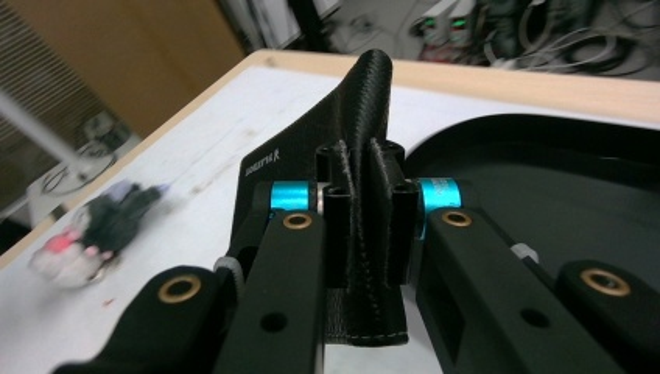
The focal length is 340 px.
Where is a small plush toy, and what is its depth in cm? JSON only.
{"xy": [72, 261], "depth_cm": 32.6}
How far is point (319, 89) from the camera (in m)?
0.441
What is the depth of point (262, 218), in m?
0.087
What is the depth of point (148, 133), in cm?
171.5
